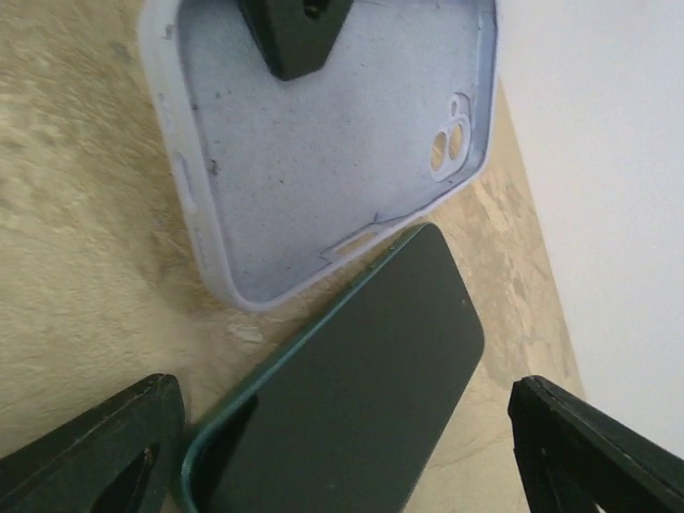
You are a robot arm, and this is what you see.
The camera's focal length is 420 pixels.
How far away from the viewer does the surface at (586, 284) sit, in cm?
32.8cm

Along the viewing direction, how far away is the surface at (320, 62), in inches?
4.1in

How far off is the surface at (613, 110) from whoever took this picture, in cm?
27.9cm

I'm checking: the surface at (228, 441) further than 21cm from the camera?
no

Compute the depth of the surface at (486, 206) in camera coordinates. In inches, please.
10.2in

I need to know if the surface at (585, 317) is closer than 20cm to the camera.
no

